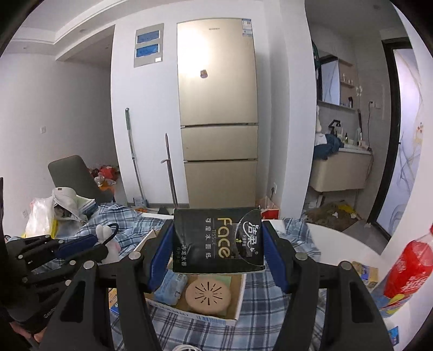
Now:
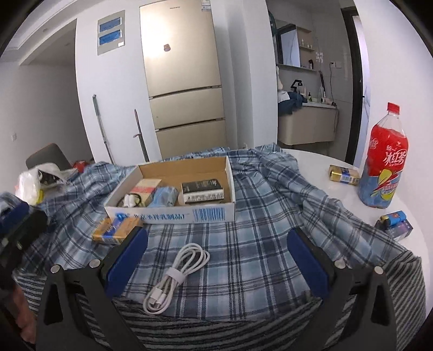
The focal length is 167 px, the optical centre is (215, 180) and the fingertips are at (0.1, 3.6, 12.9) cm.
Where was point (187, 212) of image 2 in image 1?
[190, 314]
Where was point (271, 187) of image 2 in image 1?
[283, 292]
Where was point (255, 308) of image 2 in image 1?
out of view
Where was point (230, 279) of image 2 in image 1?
out of view
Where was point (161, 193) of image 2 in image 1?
[170, 280]
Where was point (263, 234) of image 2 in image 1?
[256, 344]
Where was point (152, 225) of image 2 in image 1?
[158, 309]
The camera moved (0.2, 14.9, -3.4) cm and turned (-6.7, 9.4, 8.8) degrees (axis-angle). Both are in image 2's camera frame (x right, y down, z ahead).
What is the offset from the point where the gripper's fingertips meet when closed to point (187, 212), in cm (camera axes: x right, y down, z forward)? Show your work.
Same point in image 1: (190, 314)
Lens distortion: too large to triangulate
Depth by eye ≈ 25.2 cm
Right of the camera ≈ -4.5 cm
Down from the camera ≈ 5.0 cm
From the fingertips = (right, down, depth) - fingertips = (-4.5, 5.0, 25.2) - (0.1, 3.6, 12.9) = (-4.6, 1.4, 12.3) cm
Is that point where the fingertips would close? no
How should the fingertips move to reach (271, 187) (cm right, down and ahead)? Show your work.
Same point in image 1: (283, 292)
Lens distortion: too large to triangulate
Depth by eye ≈ 32.5 cm
Right of the camera ≈ 11.3 cm
Down from the camera ≈ 1.4 cm
From the fingertips = (right, down, depth) - fingertips = (11.3, 1.4, 32.5) - (0.1, 3.6, 12.9) = (11.2, -2.2, 19.6) cm
Is that point where the fingertips would close? no
